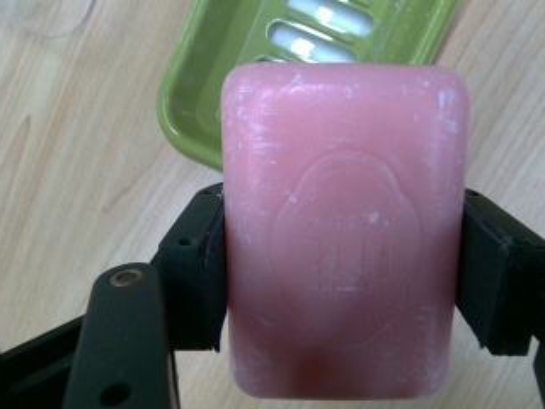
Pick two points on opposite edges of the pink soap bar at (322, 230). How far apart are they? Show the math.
Physical size ≈ 4.8 cm
Opposite edges: (227, 230), (458, 230)
Apparent size = 458 − 227 = 231 px
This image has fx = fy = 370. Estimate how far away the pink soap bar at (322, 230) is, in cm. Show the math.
Distance = focal length × physical size ÷ apparent size = 370 × 4.8 ÷ 231 = 7.7 cm
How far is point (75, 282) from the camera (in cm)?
19.8
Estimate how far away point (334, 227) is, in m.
0.072
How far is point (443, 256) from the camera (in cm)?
7.5
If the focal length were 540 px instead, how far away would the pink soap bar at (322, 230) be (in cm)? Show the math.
Distance = focal length × physical size ÷ apparent size = 540 × 4.8 ÷ 231 = 11.2 cm
